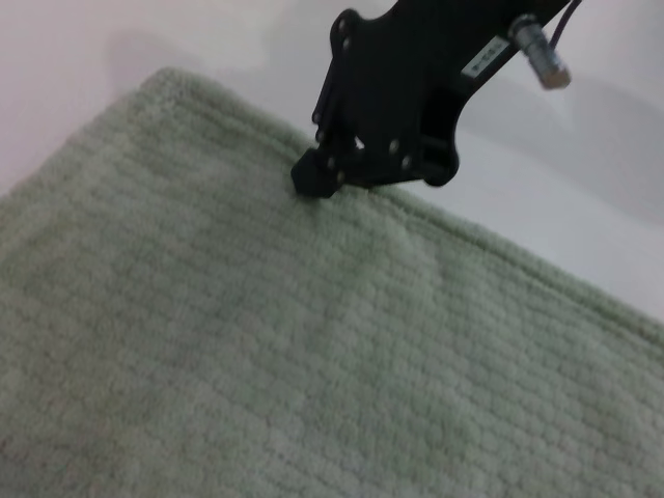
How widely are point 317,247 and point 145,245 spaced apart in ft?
0.25

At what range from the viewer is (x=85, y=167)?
28.1 cm

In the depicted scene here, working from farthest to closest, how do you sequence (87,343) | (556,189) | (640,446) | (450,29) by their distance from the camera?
1. (556,189)
2. (640,446)
3. (87,343)
4. (450,29)

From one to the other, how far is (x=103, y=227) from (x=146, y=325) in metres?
0.05

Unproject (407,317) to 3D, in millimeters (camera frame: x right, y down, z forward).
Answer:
(37, 30, 282)

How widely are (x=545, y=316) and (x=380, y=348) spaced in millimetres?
89

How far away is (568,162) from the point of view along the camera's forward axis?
38.2cm

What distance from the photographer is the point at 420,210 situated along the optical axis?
0.32 metres

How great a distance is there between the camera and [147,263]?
262mm

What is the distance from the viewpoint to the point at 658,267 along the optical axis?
352 mm

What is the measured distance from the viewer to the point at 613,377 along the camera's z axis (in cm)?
29.5

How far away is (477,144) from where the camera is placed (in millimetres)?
368

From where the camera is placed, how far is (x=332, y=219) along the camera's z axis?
303 mm

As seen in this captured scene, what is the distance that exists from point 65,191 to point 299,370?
0.13 meters

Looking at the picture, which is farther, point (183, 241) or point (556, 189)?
point (556, 189)

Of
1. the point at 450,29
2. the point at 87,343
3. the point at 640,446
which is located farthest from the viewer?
the point at 640,446

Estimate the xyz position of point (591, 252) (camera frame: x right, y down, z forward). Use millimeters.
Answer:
(144, 0, 344)

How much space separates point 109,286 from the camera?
252 mm

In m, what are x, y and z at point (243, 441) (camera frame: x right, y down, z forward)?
(-0.030, 0.069, 0.232)

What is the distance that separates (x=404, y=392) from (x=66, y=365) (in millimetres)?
131

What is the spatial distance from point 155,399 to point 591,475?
179 millimetres

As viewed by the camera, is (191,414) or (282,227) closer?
(191,414)

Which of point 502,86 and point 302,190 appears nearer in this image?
point 302,190
